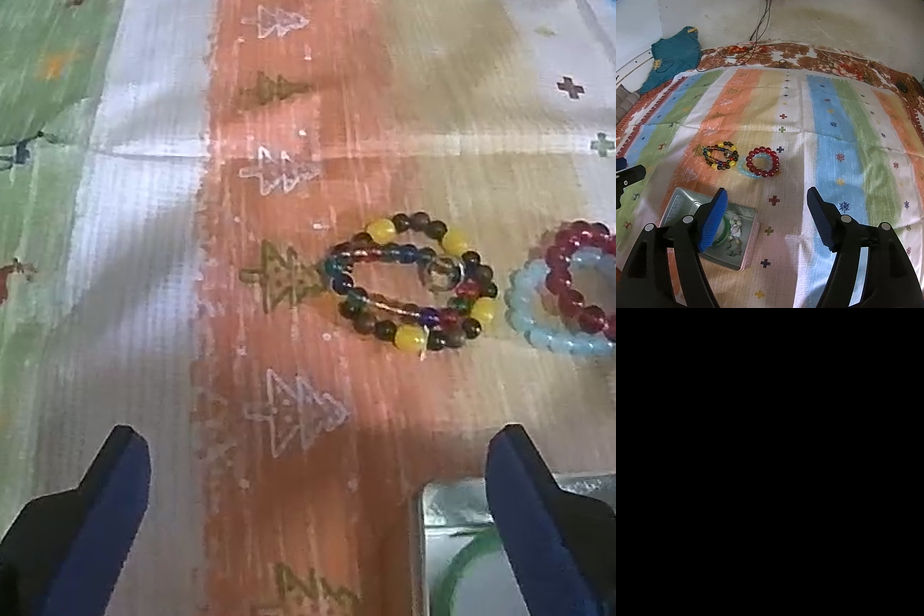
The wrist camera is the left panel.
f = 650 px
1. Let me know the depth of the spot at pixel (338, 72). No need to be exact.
roughly 37 cm
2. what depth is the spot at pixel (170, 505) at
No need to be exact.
roughly 24 cm
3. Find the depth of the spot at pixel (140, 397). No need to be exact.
roughly 26 cm
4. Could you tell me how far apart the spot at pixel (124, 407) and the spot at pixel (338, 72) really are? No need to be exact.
roughly 24 cm
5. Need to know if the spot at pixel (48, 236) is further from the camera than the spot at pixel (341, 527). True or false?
true
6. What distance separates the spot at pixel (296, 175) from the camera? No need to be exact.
roughly 33 cm
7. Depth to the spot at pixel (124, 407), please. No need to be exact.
roughly 26 cm
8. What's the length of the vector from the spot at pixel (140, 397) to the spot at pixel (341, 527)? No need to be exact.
roughly 10 cm
